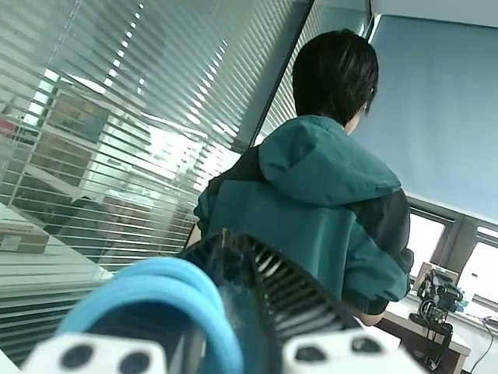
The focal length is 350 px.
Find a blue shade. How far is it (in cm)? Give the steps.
Position in the image: (436, 117)
Edge pixels: (422, 196), (443, 23)
Size in pixels = √((443 - 422)² + (196 - 23)²) = 174 px
True size ≈ 104.7 cm
Distance = focal length · true size / size in pixels = 350 · 104.7 / 174 = 210.6 cm
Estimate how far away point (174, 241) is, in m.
1.215
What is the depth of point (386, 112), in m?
2.161
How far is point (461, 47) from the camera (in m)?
2.058
